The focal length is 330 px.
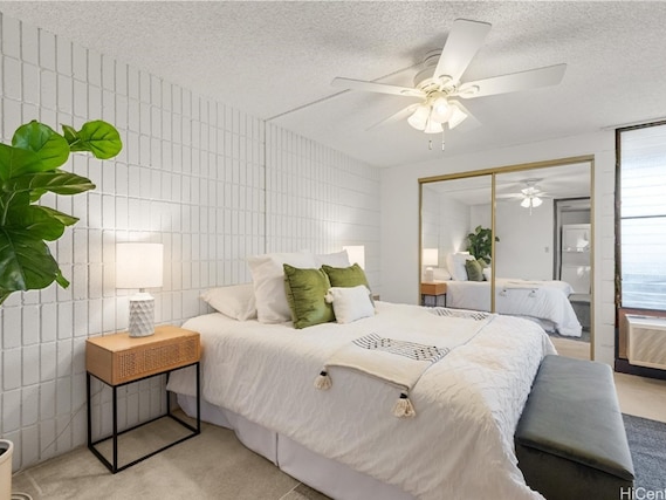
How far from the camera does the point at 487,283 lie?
13.1 ft

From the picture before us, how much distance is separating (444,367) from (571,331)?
2884mm

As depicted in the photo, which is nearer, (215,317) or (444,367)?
(444,367)

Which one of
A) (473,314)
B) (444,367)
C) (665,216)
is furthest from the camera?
(665,216)

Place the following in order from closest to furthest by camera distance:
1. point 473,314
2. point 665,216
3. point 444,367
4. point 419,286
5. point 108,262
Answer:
point 444,367, point 108,262, point 473,314, point 665,216, point 419,286

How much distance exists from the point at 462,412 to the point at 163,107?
2.69 metres

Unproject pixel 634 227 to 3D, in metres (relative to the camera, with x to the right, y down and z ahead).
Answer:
(2.99, -0.22, 3.20)

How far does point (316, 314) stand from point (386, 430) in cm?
101

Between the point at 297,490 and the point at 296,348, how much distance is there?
2.26 feet

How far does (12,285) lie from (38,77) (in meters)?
1.50

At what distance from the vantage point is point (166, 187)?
248 centimetres

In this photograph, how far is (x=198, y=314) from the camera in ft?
8.82

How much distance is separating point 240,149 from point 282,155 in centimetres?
51

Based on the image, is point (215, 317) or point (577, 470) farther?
point (215, 317)

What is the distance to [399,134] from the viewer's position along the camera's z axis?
3.48m

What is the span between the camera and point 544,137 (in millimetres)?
3524

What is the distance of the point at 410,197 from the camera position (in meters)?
4.67

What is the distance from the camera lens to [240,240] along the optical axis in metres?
3.00

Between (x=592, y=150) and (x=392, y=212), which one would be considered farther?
(x=392, y=212)

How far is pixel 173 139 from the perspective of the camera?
2.53 metres

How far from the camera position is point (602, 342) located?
130 inches

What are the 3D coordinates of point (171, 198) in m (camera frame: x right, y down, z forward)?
(-1.21, -0.38, 2.51)

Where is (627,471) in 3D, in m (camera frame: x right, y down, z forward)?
(1.02, 0.76, 1.12)
